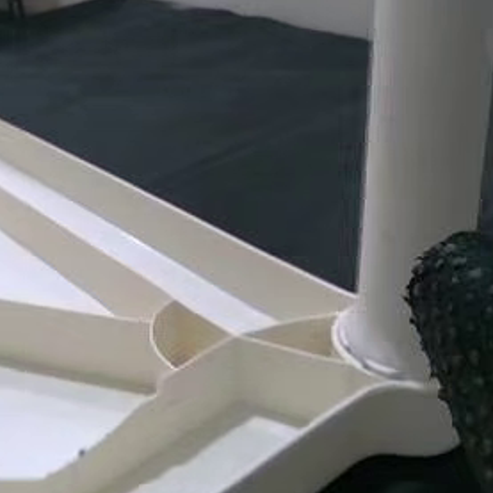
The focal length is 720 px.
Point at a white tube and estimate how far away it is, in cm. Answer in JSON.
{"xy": [452, 40], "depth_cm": 23.1}
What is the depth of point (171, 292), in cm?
34.8
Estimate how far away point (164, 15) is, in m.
0.923
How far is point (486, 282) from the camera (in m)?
0.085
